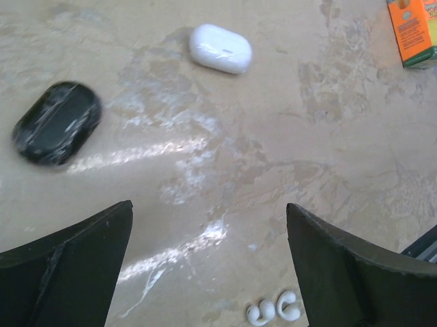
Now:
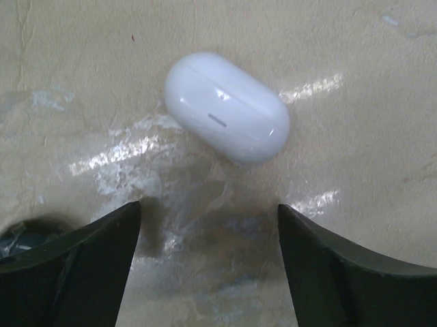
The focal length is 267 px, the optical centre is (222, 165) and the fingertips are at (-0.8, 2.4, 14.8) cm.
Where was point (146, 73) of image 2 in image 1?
[159, 24]
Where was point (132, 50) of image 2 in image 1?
[151, 10]
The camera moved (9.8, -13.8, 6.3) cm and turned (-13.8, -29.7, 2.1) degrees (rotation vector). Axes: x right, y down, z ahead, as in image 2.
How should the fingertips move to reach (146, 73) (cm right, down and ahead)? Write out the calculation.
Match in image 1: (159, 24)
Lens distortion: small
Corrected for the turn = (159, 24) rotated by (13.8, 29.7, -2.1) degrees = (295, -75)
Shift in x = 295 - 146 = 149 px
Pixels from centre = 295 - 222 = 73 px
Depth = (focal length × move right - pixels from centre × move ahead) / shift = (267 × 9.8 - 73 × 6.3) / 149 = (2616.6 - 459.9) / 149 = 2156.7 / 149 = 14.5 cm
Right of the camera = (x - centre x) × depth / focal length = (146 - 222) × 14.5 / 267 = -4.1 cm
Down from the camera = (y - centre y) × depth / focal length = (73 - 165) × 14.5 / 267 = -5.0 cm
Offset = (right, down, depth) - fingertips = (-4.1, -5.0, 14.5) - (-0.8, 2.4, 14.8) = (-3.3, -7.4, -0.3) cm
If I closed now, would that point be between the fingertips? no
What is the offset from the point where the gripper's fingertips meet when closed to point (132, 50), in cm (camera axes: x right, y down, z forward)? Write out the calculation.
Match in image 1: (151, 10)
Lens distortion: small
Corrected for the turn = (151, 10) rotated by (13.8, 29.7, -2.1) degrees = (285, -90)
Shift in x = 285 - 132 = 153 px
Pixels from centre = 285 - 222 = 63 px
Depth = (focal length × move right - pixels from centre × move ahead) / shift = (267 × 9.8 - 63 × 6.3) / 153 = (2616.6 - 396.9) / 153 = 2219.7 / 153 = 14.5 cm
Right of the camera = (x - centre x) × depth / focal length = (132 - 222) × 14.5 / 267 = -4.9 cm
Down from the camera = (y - centre y) × depth / focal length = (50 - 165) × 14.5 / 267 = -6.2 cm
Offset = (right, down, depth) - fingertips = (-4.9, -6.2, 14.5) - (-0.8, 2.4, 14.8) = (-4.1, -8.6, -0.3) cm
If I closed now, would that point be between the fingertips? no
